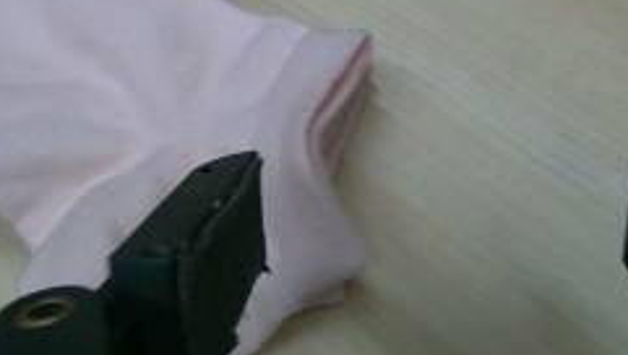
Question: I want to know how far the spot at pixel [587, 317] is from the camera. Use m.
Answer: 0.117 m, roughly.

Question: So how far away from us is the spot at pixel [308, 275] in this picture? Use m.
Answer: 0.131 m.

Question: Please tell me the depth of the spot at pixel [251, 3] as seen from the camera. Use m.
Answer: About 0.172 m.

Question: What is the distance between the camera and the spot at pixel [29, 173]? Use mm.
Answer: Roughly 153 mm from the viewpoint.

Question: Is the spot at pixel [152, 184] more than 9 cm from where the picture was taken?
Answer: Yes.

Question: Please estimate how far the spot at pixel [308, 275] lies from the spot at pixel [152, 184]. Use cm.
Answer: About 4.2 cm.

